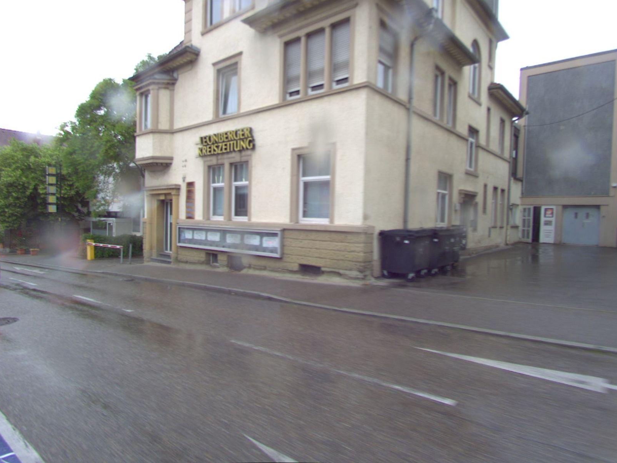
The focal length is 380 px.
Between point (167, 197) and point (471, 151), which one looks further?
point (471, 151)

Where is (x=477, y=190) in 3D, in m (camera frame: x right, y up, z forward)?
(7.17, 1.71, 16.91)

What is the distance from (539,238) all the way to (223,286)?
20.5 meters

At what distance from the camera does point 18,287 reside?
406 inches

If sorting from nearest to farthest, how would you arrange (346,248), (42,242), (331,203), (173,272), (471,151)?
(346,248), (331,203), (173,272), (471,151), (42,242)

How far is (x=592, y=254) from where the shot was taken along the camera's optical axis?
2201cm

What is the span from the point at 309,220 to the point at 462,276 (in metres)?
4.36

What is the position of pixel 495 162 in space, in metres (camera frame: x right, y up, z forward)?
(8.88, 3.20, 19.06)

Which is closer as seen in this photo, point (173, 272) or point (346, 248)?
point (346, 248)

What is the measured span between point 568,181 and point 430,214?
1407 cm

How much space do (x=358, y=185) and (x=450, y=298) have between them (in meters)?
3.40

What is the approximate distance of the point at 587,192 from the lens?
22.0m

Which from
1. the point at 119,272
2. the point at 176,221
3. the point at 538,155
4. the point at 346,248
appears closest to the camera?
the point at 346,248

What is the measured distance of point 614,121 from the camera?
69.5 ft

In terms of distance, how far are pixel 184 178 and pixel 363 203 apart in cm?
800

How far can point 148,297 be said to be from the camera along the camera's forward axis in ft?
52.6

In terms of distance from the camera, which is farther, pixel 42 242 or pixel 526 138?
pixel 42 242

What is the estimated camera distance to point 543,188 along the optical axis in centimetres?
2314

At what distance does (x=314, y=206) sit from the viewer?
11169 millimetres

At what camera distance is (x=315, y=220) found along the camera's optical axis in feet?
35.8

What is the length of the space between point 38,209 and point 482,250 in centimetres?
3354

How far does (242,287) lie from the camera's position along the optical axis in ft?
31.1

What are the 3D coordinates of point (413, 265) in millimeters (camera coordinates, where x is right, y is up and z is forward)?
(2614, -818, 9842)
